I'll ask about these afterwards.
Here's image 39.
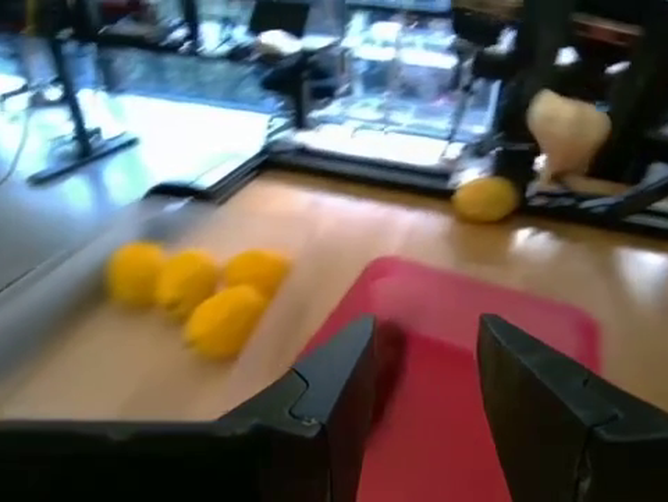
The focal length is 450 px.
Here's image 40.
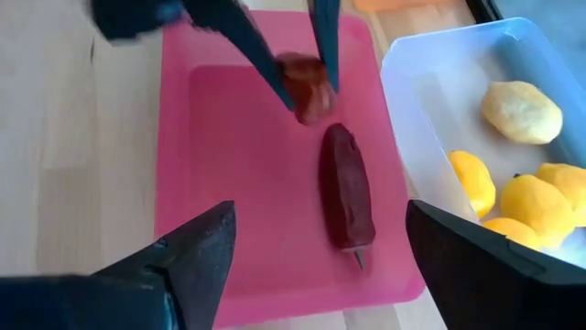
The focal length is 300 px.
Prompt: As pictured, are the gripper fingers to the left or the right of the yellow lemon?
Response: Left.

